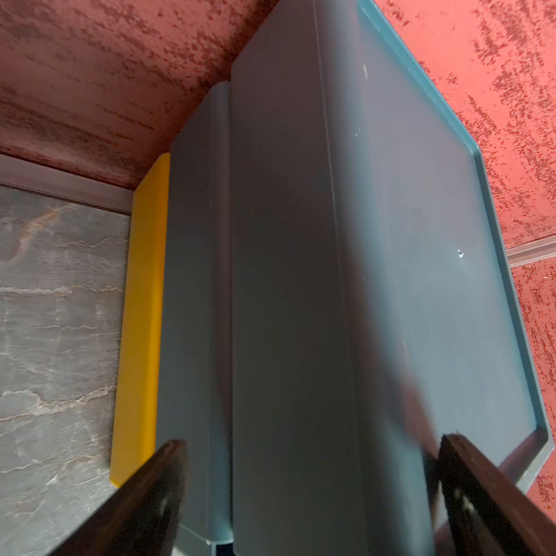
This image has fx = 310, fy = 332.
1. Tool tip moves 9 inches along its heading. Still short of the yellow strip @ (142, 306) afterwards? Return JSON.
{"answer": false}
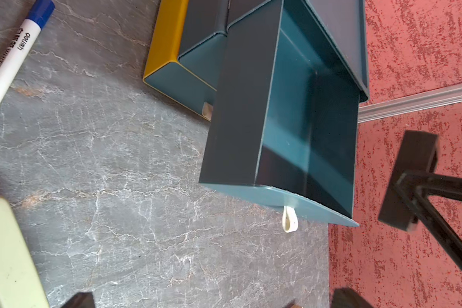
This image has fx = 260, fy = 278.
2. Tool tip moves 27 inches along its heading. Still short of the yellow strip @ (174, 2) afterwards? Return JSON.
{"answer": false}
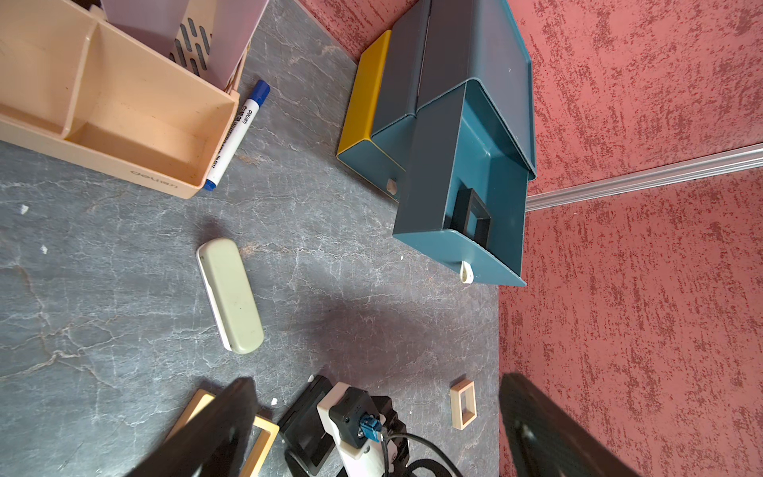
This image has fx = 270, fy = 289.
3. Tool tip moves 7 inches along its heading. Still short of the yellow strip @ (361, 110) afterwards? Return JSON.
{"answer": true}
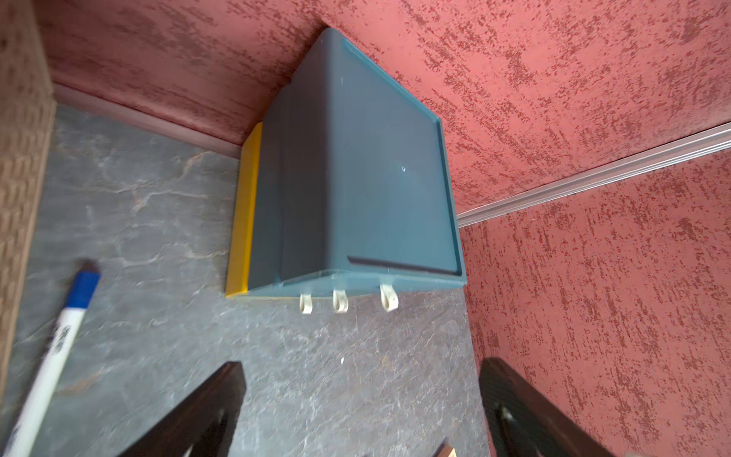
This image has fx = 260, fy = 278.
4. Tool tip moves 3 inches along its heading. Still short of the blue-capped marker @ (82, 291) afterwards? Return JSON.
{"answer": true}
